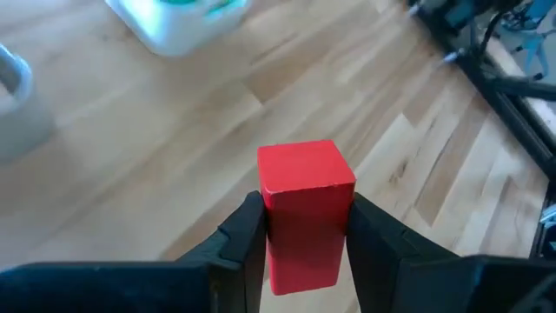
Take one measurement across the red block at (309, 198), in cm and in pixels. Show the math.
Physical span ≈ 6.1 cm
Edge pixels: (303, 143), (319, 288)
Span in the image = √((319 − 303)² + (288 − 143)²) = 146 px
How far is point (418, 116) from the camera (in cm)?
42.2
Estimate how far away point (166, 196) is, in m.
0.253
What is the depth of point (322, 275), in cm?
11.4
